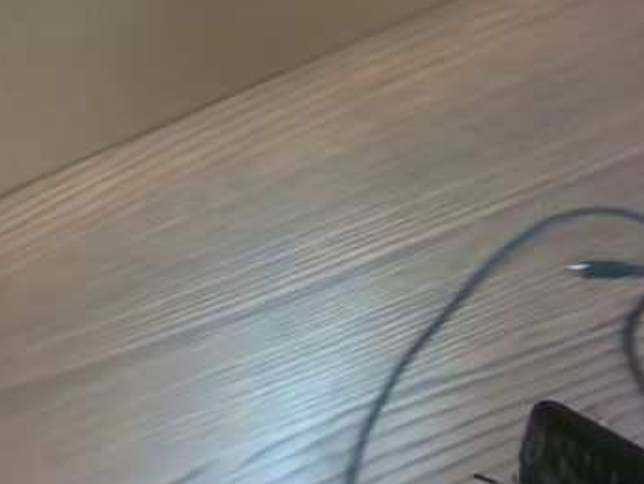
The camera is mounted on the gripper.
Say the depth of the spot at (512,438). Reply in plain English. Roughly 0.393 m.
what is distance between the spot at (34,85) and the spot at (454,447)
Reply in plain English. Estimated: 0.359 m.
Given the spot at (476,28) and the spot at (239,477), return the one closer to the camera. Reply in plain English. It's the spot at (239,477).
